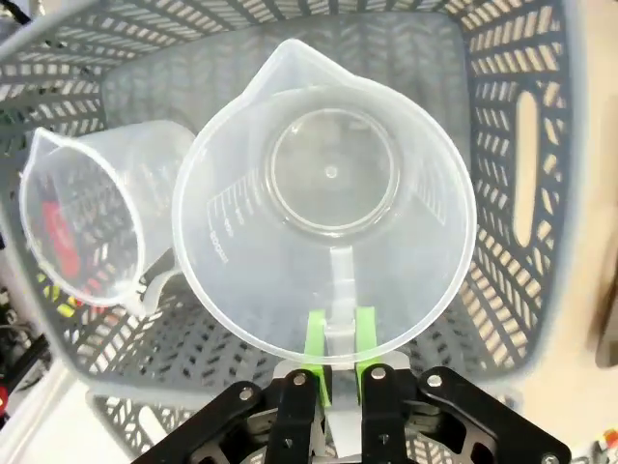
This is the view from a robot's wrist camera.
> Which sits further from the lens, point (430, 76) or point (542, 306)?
point (430, 76)
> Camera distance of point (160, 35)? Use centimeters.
18.3 centimetres
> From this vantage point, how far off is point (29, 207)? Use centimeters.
16.0 centimetres
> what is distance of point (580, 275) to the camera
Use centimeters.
26.6 centimetres
